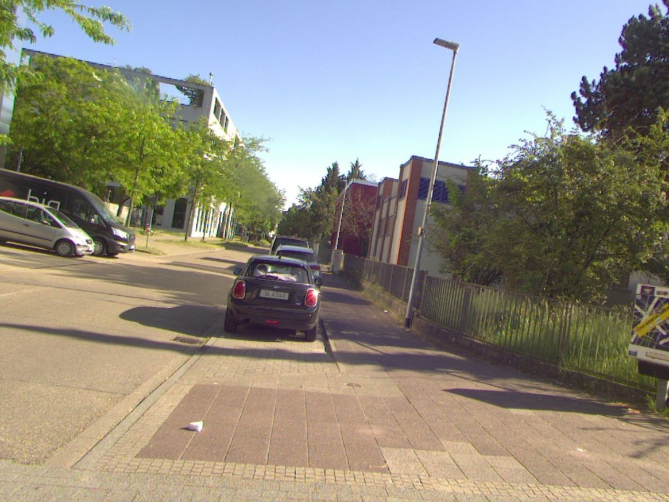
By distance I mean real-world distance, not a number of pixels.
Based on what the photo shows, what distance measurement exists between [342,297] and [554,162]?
963 centimetres

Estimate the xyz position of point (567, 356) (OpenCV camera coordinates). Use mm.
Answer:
(3892, 1690, 9104)

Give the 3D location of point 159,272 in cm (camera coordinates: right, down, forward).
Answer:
(-605, 73, 2043)

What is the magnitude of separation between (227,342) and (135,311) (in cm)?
265

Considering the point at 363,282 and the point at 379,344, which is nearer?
the point at 379,344

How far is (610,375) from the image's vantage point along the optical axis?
27.8 ft

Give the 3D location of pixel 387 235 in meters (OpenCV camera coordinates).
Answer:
(2.97, -0.79, 30.70)

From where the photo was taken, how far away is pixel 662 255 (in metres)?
13.7

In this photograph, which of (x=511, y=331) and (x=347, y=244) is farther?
(x=347, y=244)

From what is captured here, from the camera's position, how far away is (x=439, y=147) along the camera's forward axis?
14189 mm

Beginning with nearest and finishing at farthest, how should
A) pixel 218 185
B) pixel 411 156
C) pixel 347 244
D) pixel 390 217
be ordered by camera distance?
pixel 411 156 → pixel 390 217 → pixel 218 185 → pixel 347 244

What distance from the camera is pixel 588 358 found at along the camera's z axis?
909cm

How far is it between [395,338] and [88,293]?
22.0 feet

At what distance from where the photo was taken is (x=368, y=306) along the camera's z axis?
18689mm

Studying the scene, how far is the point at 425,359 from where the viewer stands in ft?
31.3

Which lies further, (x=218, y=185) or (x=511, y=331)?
(x=218, y=185)

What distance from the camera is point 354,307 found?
17.6 metres

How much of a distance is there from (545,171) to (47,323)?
10.7 metres

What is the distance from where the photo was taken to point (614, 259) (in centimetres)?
1394

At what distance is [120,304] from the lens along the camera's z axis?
11.8 m

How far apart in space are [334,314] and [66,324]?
7.34 meters

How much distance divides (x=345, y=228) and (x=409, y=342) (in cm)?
4558

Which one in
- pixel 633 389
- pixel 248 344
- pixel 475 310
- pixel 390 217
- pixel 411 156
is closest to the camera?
pixel 633 389
